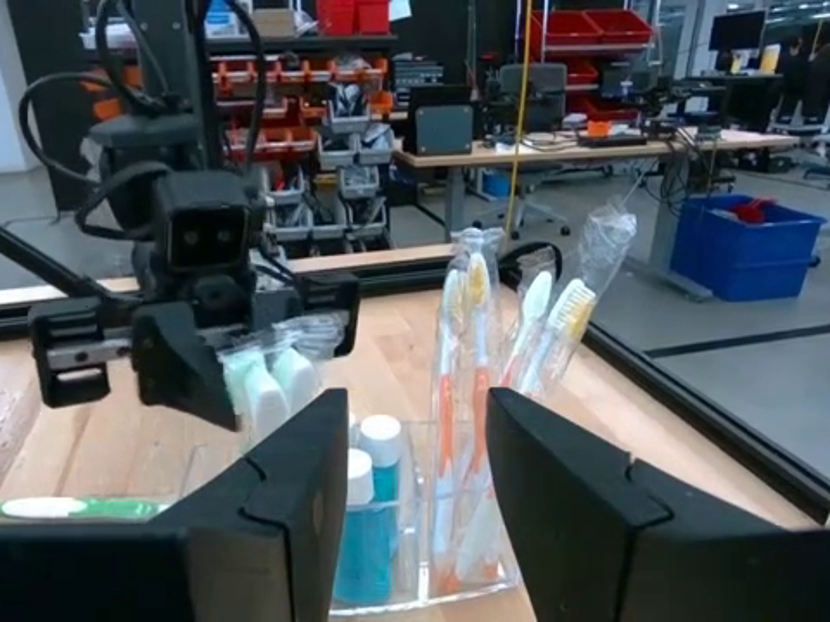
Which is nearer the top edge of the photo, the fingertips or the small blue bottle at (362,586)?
the fingertips
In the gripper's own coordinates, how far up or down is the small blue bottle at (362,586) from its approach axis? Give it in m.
0.189 m down
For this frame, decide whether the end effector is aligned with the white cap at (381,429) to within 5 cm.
no
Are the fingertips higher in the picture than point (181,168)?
no
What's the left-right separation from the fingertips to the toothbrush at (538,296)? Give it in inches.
3.6 in right
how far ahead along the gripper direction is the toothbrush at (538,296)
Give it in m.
0.219 m
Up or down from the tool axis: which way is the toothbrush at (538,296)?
down
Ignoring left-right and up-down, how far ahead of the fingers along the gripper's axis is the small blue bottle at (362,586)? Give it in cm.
13.5 cm
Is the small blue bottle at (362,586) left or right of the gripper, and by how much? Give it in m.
0.012 m left
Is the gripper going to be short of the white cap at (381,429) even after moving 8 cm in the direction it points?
yes
